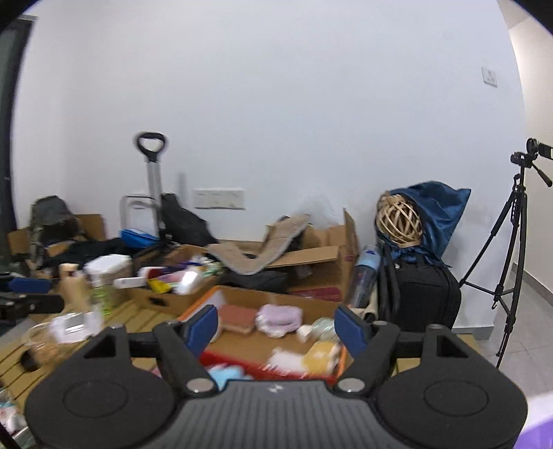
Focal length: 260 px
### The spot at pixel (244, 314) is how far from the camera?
58.0 centimeters.

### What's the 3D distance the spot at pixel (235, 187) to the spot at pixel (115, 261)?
63.7 centimeters.

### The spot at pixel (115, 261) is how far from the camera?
65.0 centimeters.

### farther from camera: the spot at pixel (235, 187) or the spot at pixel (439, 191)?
The spot at pixel (235, 187).

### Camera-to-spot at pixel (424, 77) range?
76.8 centimeters.

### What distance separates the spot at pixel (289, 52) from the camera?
86.5 centimeters.

